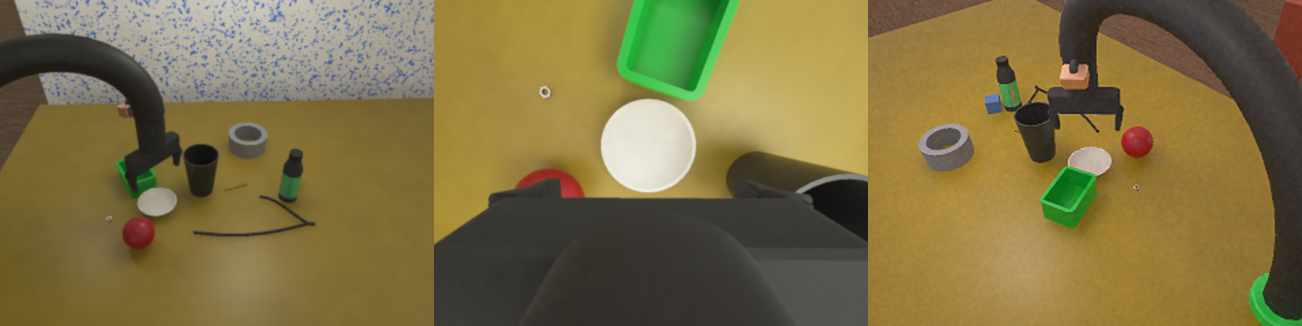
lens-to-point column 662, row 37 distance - 206 mm
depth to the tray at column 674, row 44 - 208 mm
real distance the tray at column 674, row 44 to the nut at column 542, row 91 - 132 mm
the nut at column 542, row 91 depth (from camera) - 218 mm
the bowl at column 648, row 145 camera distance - 232 mm
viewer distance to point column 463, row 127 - 229 mm
